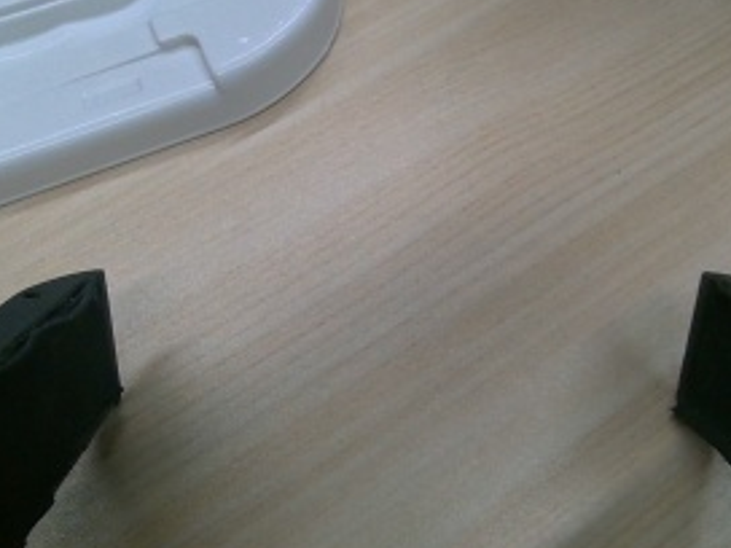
I'd like the distance from the camera to the surface at [517, 264]. (in inches) A rough figure will do. Digits only. 4
Camera-to-surface at [423, 280] range, in inches? A rough figure will do. Digits only. 4
Measure the surface at [651, 342] to the surface at [517, 264], straight line. (in inches) A rough figure will do. Digits only. 1
Measure the surface at [167, 114] to the surface at [307, 484], straight line. (in inches) A rough figure will do. Digits only. 3
